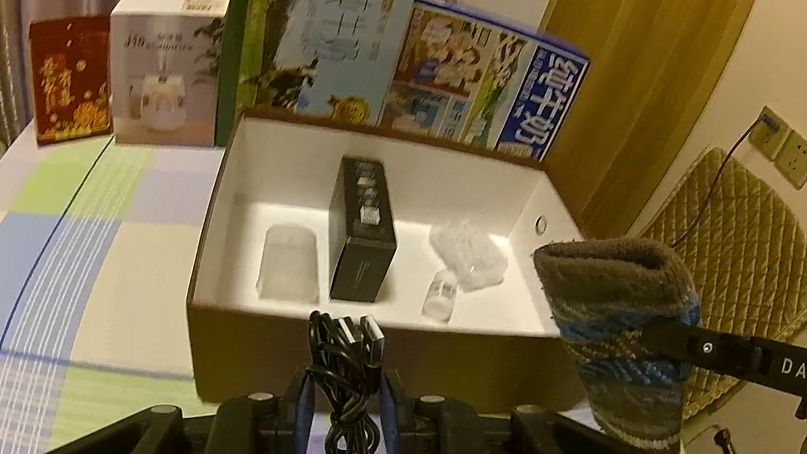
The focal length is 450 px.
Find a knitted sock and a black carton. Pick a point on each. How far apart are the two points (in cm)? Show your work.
Knitted sock: pixel (607, 288), depth ≈ 19.7 cm
Black carton: pixel (361, 220), depth ≈ 37.8 cm
Offset in the image plane ≈ 13.0 cm
Depth offset = 37.8 - 19.7 = 18.1 cm
Straight-line distance = √(offset in the image plane² + depth offset²) = √(13.0² + 18.1²) = 22.3 cm
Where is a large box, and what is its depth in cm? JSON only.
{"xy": [318, 12], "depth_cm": 43.1}
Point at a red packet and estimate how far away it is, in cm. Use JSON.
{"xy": [72, 48], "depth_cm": 40.6}
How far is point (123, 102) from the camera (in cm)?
46.8
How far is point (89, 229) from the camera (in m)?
0.41
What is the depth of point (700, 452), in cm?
69.6
